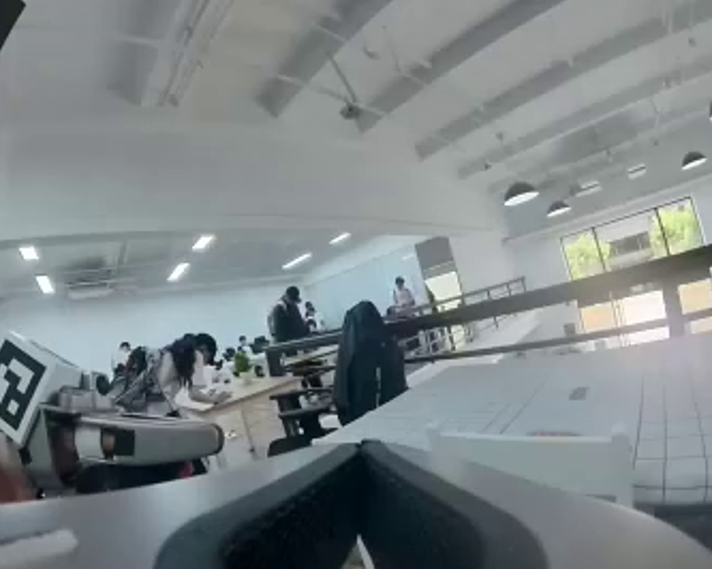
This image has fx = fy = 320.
[request] Which one's further back, the spot at (544, 170) or the chair at (535, 463)?
[reply] the spot at (544, 170)
[request] So how much further back is the spot at (246, 200) than the spot at (563, 448), then?
[reply] 2.85 m
[request] Determine whether the spot at (623, 127) is positioned farther from the camera than the spot at (90, 383). (yes/no)
[reply] yes
[request] Depth reading at the spot at (388, 20)?
[reply] 2.66 m
[request] Can you tell how far the spot at (518, 255) is from the camera?
[reply] 5.45 m
[request] Measure the chair at (535, 463) to the spot at (90, 383), straight line.
[reply] 0.60 m
[request] What's the distance between the spot at (246, 200) and the spot at (518, 255)?
[reply] 4.65 m
